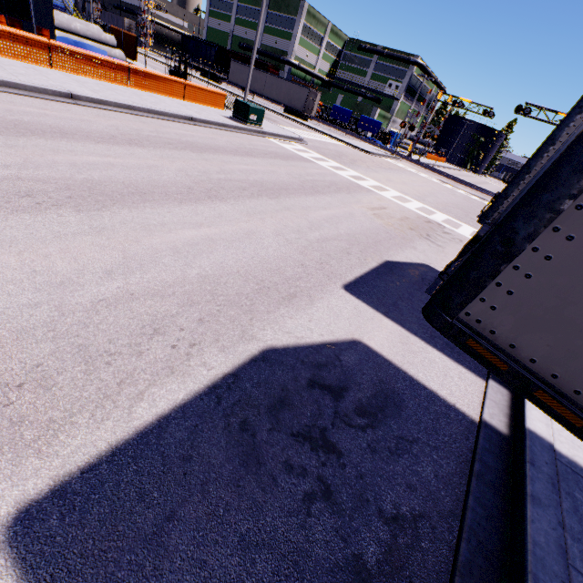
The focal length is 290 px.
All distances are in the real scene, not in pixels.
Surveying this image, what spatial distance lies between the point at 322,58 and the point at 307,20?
8204mm

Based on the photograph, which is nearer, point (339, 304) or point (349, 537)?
point (349, 537)

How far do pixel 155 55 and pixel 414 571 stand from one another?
78.1 metres

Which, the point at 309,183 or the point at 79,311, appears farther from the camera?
the point at 309,183

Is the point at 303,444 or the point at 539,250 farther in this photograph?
the point at 303,444

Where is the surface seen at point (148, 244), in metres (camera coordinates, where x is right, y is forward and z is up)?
(-2.35, 4.80, 0.77)

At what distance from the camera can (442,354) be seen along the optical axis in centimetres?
489

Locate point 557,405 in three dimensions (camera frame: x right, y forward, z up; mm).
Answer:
(1455, 1598, -627)

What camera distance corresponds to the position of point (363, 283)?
20.0 feet

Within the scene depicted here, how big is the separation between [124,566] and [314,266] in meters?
5.00

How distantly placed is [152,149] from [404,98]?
67.2 metres

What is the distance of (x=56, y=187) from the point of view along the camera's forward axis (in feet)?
17.6

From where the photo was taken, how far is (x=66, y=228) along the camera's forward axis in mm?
4461

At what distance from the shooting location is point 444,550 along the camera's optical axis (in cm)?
251

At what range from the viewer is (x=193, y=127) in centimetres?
1364

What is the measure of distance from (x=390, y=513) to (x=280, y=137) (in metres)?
20.8

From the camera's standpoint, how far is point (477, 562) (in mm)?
2445

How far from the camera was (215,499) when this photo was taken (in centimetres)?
229

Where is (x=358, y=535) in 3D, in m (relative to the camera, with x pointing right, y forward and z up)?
(0.55, 2.40, -2.00)

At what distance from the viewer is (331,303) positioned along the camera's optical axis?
16.7 ft

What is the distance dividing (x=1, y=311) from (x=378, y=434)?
4.20 metres

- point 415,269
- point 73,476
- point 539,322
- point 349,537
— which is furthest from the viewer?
point 415,269

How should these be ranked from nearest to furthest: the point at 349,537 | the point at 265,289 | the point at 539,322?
1. the point at 539,322
2. the point at 349,537
3. the point at 265,289
